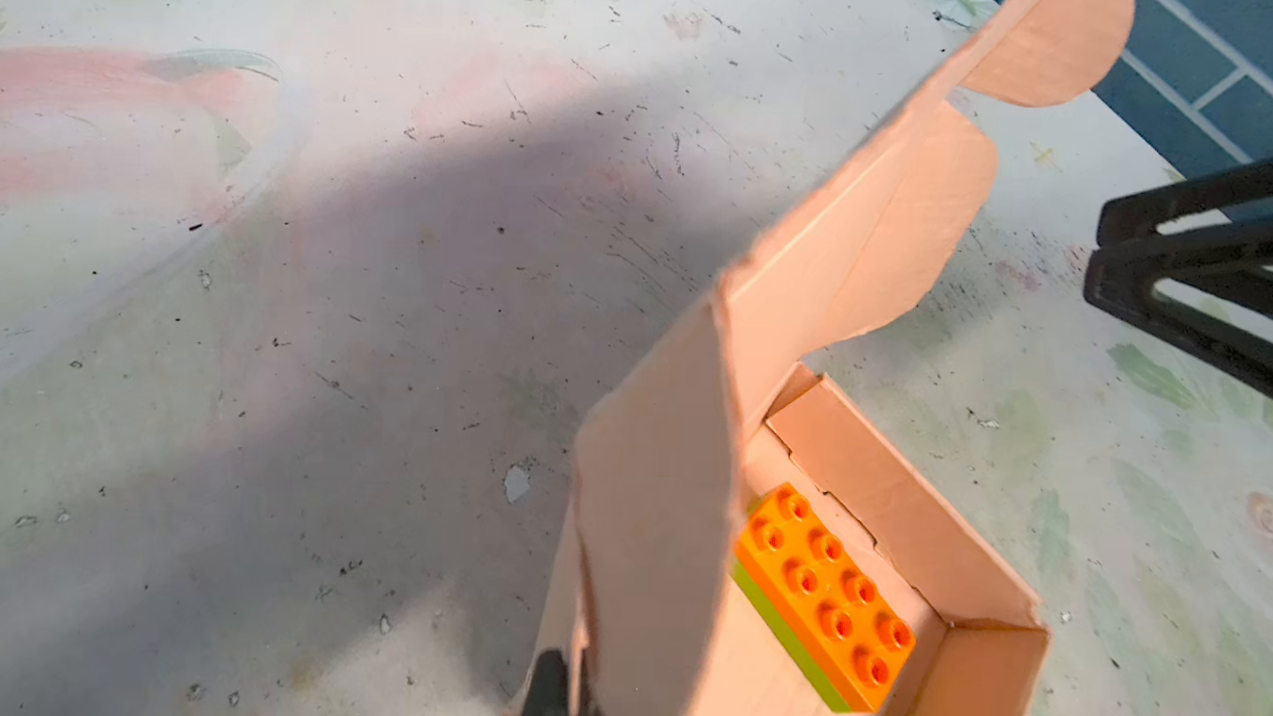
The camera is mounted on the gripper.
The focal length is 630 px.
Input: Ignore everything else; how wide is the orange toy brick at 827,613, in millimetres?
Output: roughly 36 millimetres
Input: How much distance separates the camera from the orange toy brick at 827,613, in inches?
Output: roughly 8.3 inches
